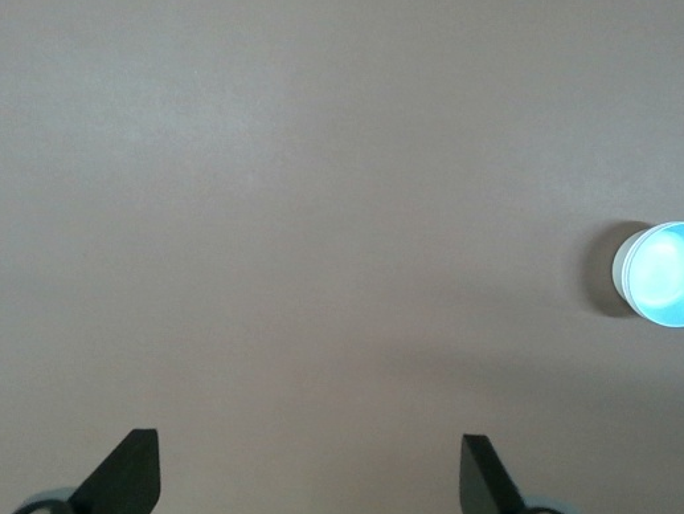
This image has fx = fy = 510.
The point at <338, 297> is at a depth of 24.8 in.
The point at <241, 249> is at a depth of 24.6 in.
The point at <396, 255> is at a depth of 24.6 in.
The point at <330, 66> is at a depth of 23.6 in.
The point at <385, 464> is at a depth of 25.8 in.
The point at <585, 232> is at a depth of 24.4 in.
